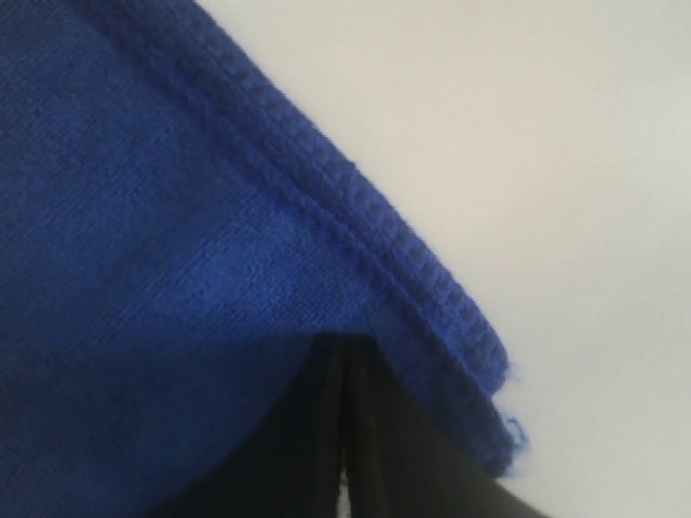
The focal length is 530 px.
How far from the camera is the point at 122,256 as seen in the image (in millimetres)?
110

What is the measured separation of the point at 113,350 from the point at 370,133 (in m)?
0.070

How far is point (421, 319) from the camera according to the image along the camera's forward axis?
11.4 cm

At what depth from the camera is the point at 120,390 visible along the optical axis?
0.114m

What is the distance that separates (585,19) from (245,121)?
0.069 meters

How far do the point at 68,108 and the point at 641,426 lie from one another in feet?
0.456

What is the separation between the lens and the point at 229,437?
0.116 metres

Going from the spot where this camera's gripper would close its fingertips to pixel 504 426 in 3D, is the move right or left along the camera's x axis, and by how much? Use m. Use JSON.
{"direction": "right", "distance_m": 0.036}

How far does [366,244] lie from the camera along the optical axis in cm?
11.2

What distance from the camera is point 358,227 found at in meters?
0.111

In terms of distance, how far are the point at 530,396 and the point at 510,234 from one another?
36mm

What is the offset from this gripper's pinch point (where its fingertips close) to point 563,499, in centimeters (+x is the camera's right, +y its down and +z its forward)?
(5.0, 2.7, 0.1)

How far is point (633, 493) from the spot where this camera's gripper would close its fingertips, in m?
0.070

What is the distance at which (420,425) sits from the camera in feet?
0.265

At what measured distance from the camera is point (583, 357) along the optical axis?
11.5 cm

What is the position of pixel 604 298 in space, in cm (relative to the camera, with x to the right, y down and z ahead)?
(5.5, 1.3, 11.3)

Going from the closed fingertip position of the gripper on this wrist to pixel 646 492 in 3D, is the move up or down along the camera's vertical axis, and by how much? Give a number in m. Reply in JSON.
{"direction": "down", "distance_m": 0.025}

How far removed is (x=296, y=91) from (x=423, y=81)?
0.025 m

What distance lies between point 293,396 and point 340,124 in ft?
0.175

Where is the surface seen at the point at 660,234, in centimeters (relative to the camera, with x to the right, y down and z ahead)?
(6.5, -0.1, 11.0)

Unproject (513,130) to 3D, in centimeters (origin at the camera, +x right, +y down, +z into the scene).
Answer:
(3.4, -2.2, 10.7)

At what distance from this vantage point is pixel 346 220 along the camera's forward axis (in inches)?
4.39
